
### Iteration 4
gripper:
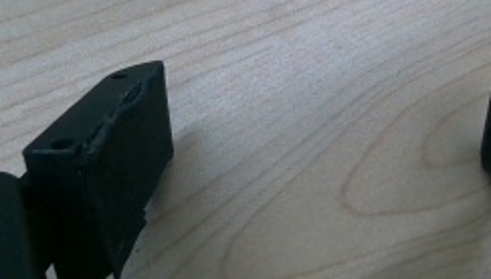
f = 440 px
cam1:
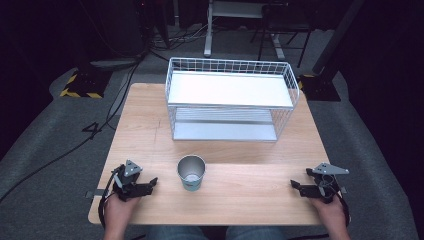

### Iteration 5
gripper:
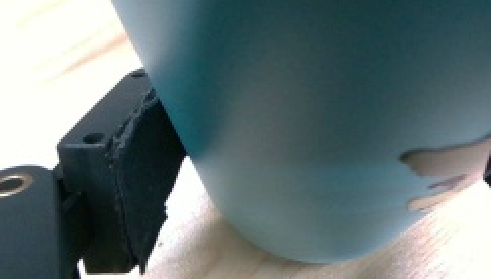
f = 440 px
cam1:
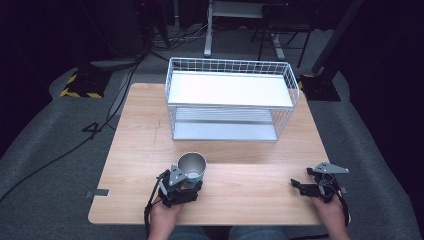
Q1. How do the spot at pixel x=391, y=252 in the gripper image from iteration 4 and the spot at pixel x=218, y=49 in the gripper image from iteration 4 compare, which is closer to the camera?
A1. It looks like the spot at pixel x=391, y=252 in the gripper image from iteration 4 is nearer.

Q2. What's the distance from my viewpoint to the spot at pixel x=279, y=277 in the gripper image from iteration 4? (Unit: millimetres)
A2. Looks like 97 mm.

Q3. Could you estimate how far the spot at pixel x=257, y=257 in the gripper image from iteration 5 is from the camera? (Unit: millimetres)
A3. Its depth is about 119 mm.

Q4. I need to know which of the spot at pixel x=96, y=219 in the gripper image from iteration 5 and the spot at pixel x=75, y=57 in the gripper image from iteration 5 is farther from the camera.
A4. The spot at pixel x=75, y=57 in the gripper image from iteration 5 is deeper.

